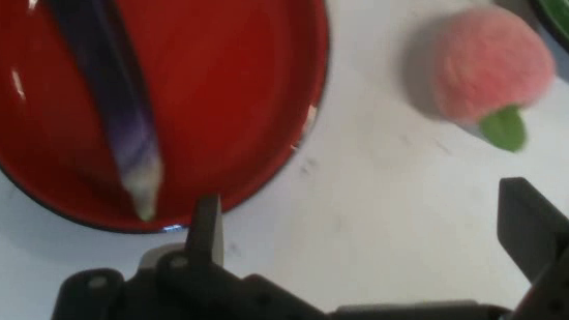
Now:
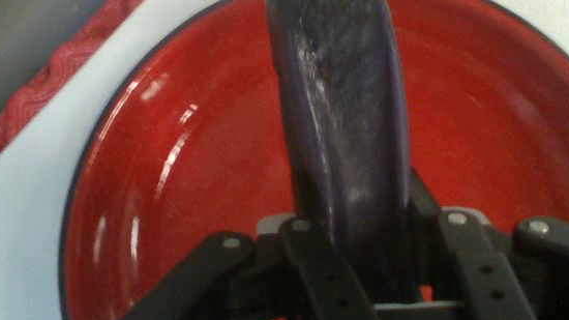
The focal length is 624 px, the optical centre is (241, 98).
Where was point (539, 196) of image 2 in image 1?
[270, 5]
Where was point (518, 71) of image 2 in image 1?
out of view
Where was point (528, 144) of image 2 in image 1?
out of view
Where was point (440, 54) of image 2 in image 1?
out of view
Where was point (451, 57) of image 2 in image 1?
out of view
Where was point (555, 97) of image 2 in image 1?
out of view
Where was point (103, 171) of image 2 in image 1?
out of view
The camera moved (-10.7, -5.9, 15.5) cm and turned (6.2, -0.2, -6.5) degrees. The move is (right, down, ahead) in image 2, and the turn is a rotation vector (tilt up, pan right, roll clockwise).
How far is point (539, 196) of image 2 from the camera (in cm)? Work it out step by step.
Same point in image 1: (270, 5)
Lens distortion: small
Without the rotation = (270, 5) rotated by (-6.2, 0.2, 6.5) degrees = (278, 77)
Shift in x = 278 − 539 = -261 px
Pixels from centre = 278 − 241 = 37 px
Depth = (focal length × move right − pixels from centre × move ahead) ÷ shift = (624 × (-10.7) − 37 × 15.5) ÷ (-261) = (-6676.8 − 573.5) ÷ (-261) = -7250.3 ÷ (-261) = 27.8 cm
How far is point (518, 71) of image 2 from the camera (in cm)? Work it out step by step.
Same point in image 1: out of view, so can't triangulate
Depth by eye ≈ 28.1 cm
